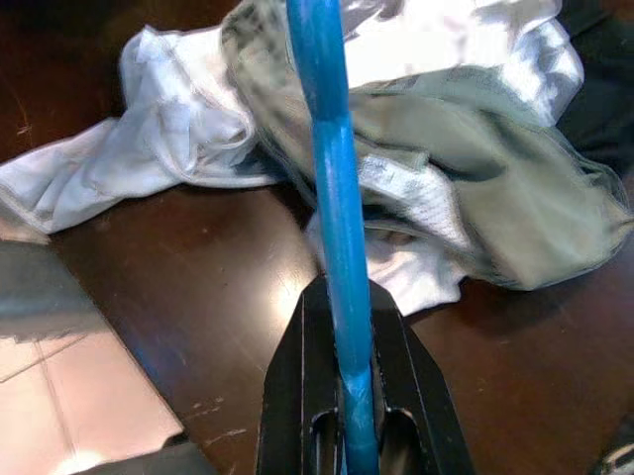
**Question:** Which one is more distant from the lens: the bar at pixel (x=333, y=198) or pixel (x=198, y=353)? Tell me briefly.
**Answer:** My answer is pixel (x=198, y=353).

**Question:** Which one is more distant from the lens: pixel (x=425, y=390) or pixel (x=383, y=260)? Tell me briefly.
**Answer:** My answer is pixel (x=383, y=260).

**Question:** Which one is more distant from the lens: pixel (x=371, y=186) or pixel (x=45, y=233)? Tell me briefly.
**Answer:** My answer is pixel (x=45, y=233).

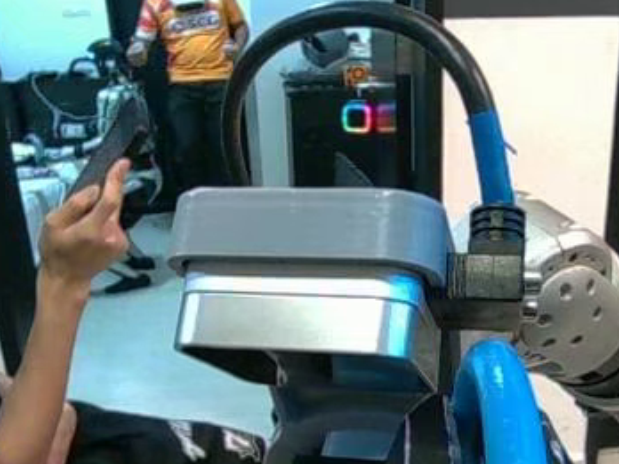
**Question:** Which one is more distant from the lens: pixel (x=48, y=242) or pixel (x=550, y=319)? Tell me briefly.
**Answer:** My answer is pixel (x=48, y=242).

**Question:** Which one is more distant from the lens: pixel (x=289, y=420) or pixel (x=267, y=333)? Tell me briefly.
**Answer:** My answer is pixel (x=289, y=420).

